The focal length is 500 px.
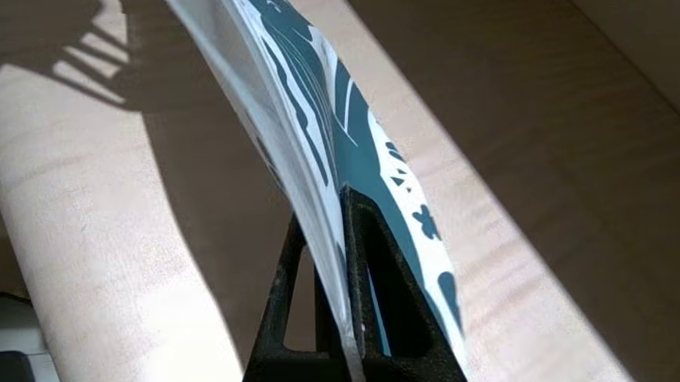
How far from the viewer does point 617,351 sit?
0.745 ft

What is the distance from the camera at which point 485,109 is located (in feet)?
0.928

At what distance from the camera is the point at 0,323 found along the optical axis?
2.017 ft

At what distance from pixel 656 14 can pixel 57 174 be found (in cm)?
33.4

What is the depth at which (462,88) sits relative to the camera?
0.287m

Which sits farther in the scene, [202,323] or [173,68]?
[173,68]

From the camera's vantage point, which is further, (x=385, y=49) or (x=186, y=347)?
(x=385, y=49)

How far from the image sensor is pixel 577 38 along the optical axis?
13.02 inches

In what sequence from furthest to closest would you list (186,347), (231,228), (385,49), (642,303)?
1. (385,49)
2. (642,303)
3. (231,228)
4. (186,347)

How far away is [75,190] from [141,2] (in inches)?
4.64

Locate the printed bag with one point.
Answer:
(306,108)

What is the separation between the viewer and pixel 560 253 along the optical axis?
0.809 ft

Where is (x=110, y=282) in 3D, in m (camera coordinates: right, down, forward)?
(-0.092, 0.037, 0.191)

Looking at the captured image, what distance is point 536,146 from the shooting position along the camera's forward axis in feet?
0.910

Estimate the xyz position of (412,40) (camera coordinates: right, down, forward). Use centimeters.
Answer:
(4.2, -8.7, 29.7)

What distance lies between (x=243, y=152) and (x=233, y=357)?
0.311 ft

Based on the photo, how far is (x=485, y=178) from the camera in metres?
0.259

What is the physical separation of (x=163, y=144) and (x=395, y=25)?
15.6 centimetres
